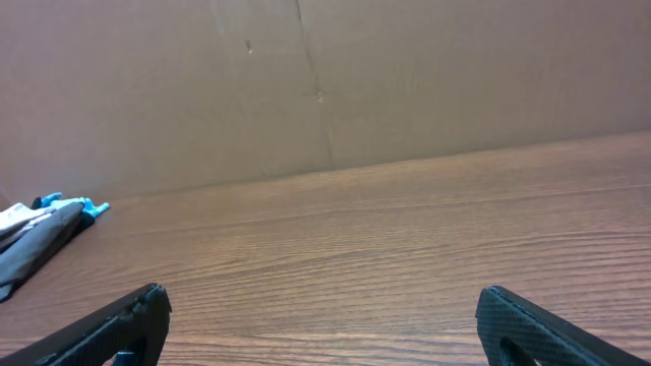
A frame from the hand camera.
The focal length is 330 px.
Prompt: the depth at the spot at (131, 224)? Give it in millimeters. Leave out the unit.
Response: 619

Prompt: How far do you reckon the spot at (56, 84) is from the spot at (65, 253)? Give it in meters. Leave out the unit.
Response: 0.34

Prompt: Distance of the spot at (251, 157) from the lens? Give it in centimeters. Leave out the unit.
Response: 67

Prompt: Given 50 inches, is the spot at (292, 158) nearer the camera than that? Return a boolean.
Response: true

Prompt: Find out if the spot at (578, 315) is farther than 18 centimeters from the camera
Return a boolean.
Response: true

